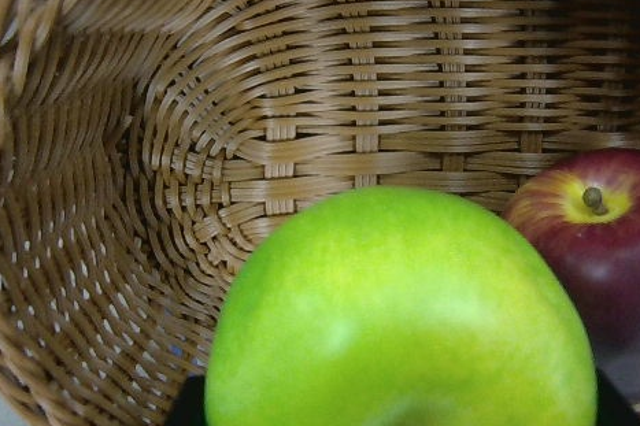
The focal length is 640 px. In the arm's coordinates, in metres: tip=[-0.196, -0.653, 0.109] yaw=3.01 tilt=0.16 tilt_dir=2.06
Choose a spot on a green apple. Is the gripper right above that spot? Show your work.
Green apple: pixel (400, 348)
Spot straight below the gripper: (390, 394)
Error right in the picture ~ -0.002 m
Error up in the picture ~ 0.027 m
Picture right, in the arm's axes = (cos(yaw), sin(yaw)) = (cos(3.01), sin(3.01)) = (-0.991, 0.131)
Picture up, in the arm's axes = (-sin(yaw), cos(yaw)) = (-0.131, -0.991)
Move = error right * picture right + error up * picture up = -0.002 * (-0.991, 0.131) + 0.027 * (-0.131, -0.991) = (-0.002, -0.027) m
Target = tip + move = (-0.196, -0.653) + (-0.002, -0.027) = (-0.198, -0.680) m
Length of the move = sqrt((-0.002)**2 + (-0.027)**2) = 0.027 m
Lined up (within 0.02 m)? 0.027 >= 0.02, so no
